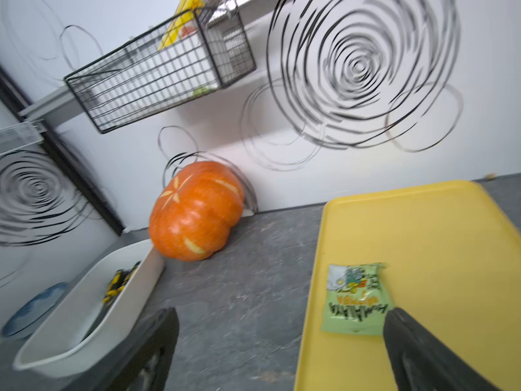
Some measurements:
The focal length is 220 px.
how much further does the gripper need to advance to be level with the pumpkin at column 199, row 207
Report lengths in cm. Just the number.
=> 30.9
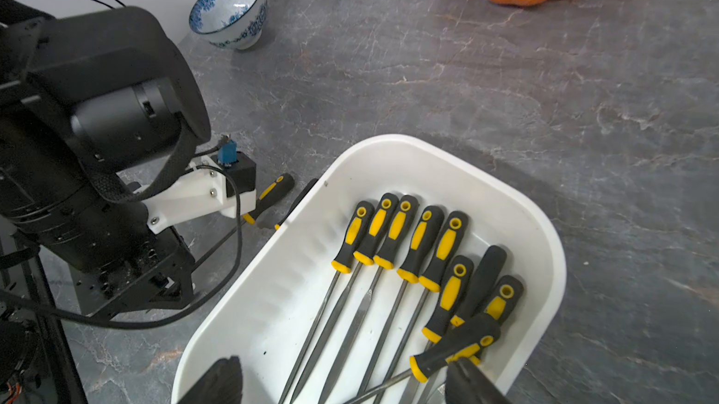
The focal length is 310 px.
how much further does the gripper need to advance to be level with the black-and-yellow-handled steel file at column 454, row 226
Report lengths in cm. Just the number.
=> 14.5
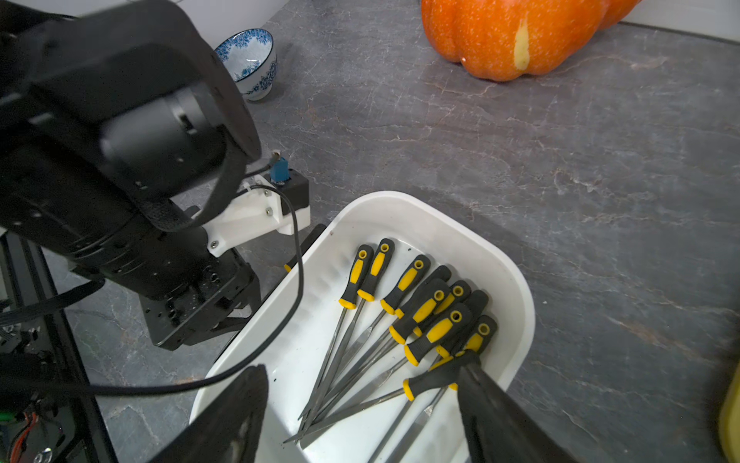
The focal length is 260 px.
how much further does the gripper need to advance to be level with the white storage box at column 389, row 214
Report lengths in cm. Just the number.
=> 16.0
